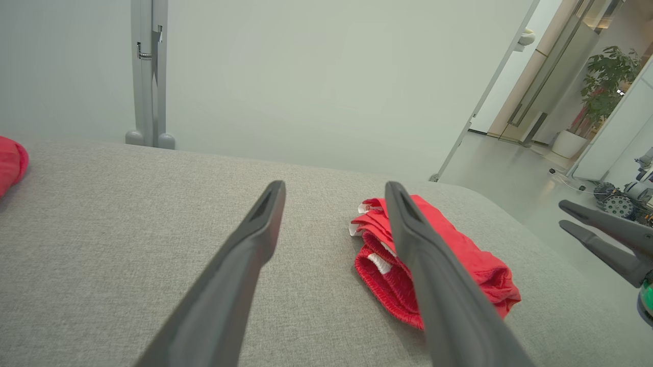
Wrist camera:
the grey post at x=148, y=76 depth estimate ... 544 mm
sensor-to-garment at x=479, y=260 distance ... 242 mm
range to the spot at pixel x=247, y=115 ... 657 mm
the grey post at x=148, y=76 / the garment at x=479, y=260 distance ... 697 mm
